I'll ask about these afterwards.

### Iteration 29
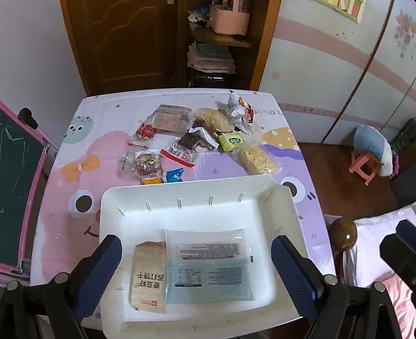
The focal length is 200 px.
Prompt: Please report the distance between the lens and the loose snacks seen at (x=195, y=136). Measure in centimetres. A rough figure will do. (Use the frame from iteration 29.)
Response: 45 centimeters


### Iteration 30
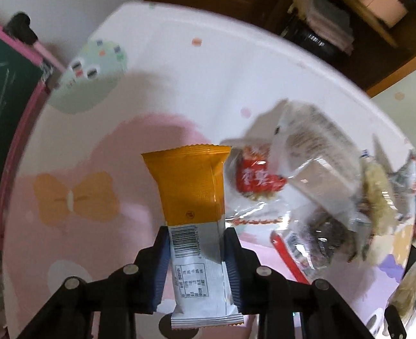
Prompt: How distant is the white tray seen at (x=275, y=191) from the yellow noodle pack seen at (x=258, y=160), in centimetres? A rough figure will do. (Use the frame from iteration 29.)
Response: 9 centimeters


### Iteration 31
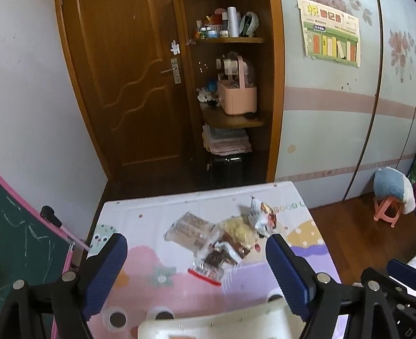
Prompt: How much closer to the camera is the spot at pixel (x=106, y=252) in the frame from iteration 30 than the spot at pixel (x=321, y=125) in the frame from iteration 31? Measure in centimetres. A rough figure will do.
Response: 77 centimeters

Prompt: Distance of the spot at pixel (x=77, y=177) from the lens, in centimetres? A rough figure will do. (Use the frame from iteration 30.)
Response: 16 centimeters


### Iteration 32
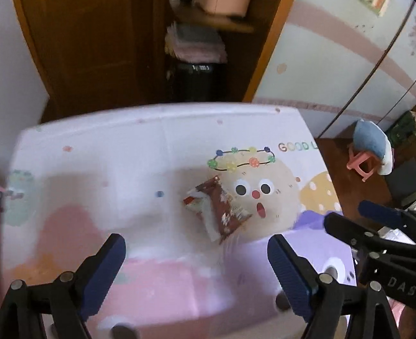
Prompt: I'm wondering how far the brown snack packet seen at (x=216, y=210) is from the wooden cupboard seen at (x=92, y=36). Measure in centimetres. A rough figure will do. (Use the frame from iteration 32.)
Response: 128 centimeters

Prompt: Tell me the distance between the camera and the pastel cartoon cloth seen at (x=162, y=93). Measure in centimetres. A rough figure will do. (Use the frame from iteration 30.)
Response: 19 centimeters

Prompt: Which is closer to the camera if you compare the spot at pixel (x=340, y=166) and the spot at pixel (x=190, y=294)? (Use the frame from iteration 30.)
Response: The spot at pixel (x=190, y=294)

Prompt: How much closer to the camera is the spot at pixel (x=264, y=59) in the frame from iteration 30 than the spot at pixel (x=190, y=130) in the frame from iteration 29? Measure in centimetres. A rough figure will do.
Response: 22 centimeters

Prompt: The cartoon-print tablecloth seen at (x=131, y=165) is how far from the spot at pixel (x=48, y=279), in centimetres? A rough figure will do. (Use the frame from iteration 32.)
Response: 23 centimeters

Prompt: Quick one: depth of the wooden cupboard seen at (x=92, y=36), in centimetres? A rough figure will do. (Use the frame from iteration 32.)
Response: 86 centimeters

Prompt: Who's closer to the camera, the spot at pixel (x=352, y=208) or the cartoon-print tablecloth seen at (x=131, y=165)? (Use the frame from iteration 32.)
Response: The cartoon-print tablecloth seen at (x=131, y=165)

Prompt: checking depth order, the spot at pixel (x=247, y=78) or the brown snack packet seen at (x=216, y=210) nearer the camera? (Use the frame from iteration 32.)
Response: The brown snack packet seen at (x=216, y=210)

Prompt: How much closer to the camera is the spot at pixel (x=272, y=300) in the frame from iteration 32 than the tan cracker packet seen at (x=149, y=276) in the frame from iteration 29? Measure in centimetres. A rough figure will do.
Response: 5 centimeters

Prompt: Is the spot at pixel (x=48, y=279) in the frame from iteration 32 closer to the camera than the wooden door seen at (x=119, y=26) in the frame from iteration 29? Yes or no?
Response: Yes

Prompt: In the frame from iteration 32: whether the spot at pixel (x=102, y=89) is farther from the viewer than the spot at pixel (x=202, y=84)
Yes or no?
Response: Yes

